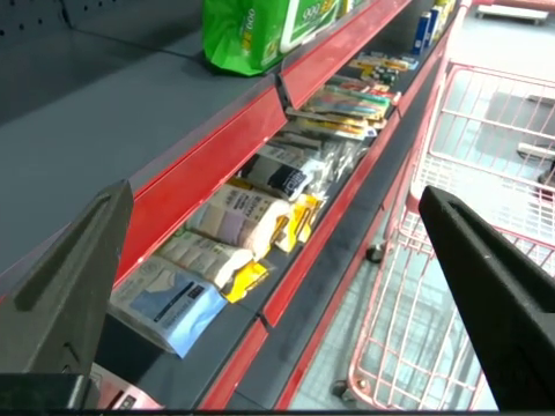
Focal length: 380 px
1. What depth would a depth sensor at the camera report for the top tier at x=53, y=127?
~301 mm
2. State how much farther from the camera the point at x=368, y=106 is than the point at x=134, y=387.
~625 mm
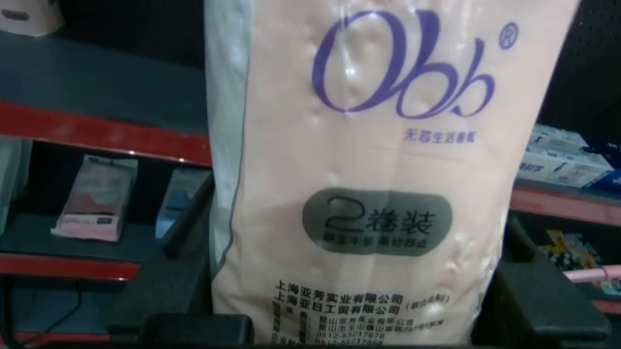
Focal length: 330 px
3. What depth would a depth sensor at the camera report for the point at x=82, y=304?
~879 mm
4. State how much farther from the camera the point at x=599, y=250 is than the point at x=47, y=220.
~366 mm
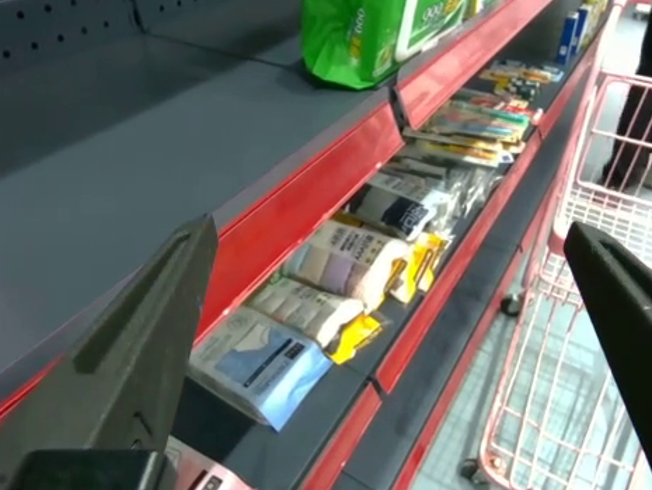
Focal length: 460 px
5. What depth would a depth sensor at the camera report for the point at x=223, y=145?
~315 mm
